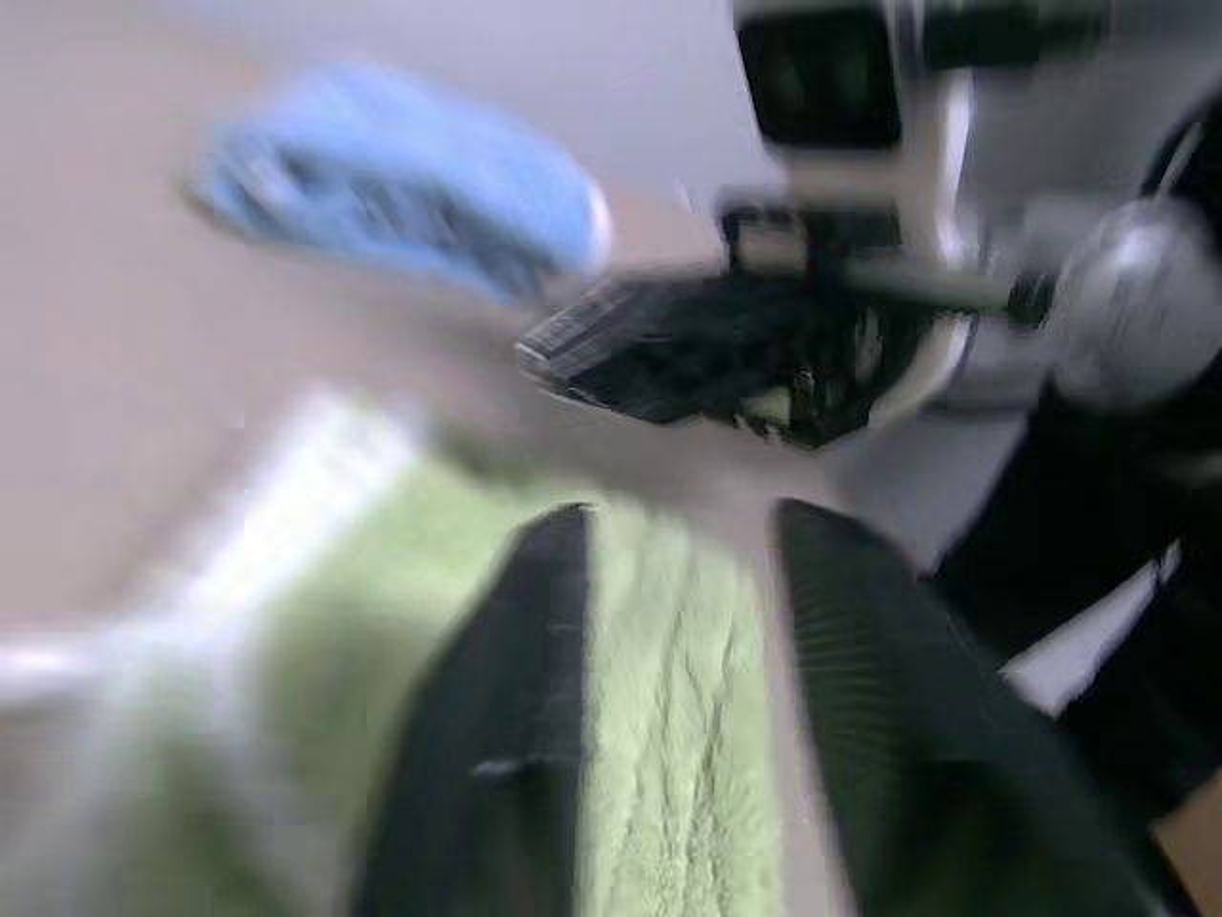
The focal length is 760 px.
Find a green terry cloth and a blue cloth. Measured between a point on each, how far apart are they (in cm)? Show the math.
Green terry cloth: at (239, 830), depth: about 12.3 cm
Blue cloth: at (371, 163), depth: about 31.8 cm
Gap across the image: about 19.2 cm
Depth gap = 31.8 - 12.3 = 19.5 cm
Straight-line distance = sqrt(gap across the image^2 + depth gap^2) = sqrt(19.2^2 + 19.5^2) = 27.4 cm
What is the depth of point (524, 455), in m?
0.243
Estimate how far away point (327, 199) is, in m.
0.321
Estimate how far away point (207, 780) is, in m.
0.127
